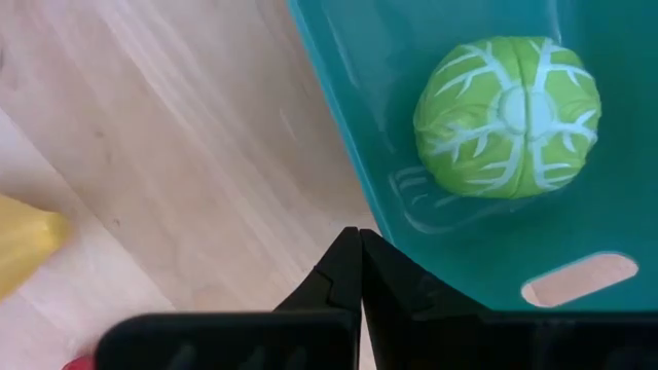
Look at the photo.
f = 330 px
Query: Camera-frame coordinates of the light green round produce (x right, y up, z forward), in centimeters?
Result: (5.0, 1.9, 9.4)
